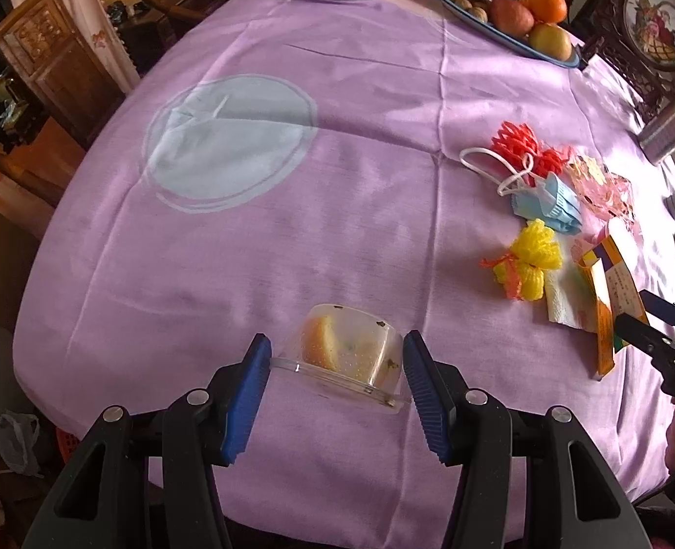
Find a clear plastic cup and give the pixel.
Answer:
[347, 354]

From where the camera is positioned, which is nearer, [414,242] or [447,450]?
[447,450]

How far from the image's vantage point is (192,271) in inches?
7.43

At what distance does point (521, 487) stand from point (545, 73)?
1.651ft

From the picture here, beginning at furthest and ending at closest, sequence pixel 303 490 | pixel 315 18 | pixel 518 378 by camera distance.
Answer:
pixel 315 18
pixel 518 378
pixel 303 490

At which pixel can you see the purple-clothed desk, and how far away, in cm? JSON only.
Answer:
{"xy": [289, 243], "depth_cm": 19.9}

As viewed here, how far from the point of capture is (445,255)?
20.4cm

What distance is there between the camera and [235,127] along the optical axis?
0.735ft

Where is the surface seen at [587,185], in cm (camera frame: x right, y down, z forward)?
(25.3, -8.7, 21.6)

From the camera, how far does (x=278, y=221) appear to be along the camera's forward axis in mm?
203

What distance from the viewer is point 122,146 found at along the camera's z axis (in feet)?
0.681

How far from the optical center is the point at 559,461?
0.048 meters

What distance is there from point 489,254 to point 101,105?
0.872 meters

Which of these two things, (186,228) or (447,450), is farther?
(186,228)

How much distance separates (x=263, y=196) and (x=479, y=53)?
0.339 metres

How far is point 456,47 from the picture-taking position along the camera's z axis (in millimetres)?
283

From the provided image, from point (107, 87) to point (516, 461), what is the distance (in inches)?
39.34

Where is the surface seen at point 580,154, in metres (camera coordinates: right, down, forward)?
(0.294, -0.141, 0.253)

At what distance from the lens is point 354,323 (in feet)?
0.376
